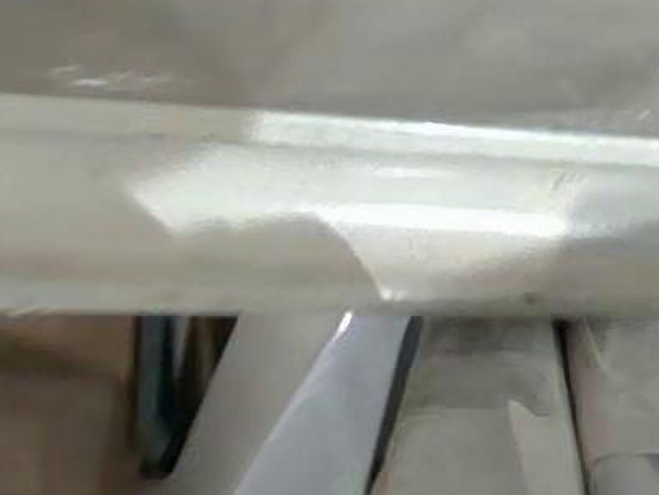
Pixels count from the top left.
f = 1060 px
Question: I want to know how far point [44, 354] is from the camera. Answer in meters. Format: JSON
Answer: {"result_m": 0.869}

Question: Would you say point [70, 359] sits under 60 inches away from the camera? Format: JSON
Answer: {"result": true}

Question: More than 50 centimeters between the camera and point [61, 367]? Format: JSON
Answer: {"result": true}

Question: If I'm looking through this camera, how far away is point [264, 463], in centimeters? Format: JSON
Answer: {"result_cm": 59.4}

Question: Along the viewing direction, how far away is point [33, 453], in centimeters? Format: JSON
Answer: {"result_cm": 91.1}

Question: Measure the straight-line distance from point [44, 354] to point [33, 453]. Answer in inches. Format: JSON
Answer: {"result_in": 3.9}

